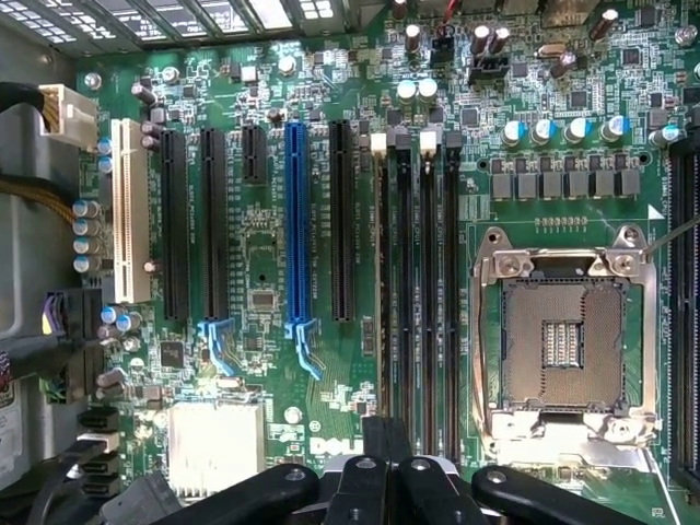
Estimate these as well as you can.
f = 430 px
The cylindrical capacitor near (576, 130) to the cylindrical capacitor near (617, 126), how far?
Roughly 0.6in in a straight line.
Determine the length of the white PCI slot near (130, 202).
Looks like 3.3in.
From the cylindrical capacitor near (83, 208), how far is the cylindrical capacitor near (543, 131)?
That's roughly 8.5in.
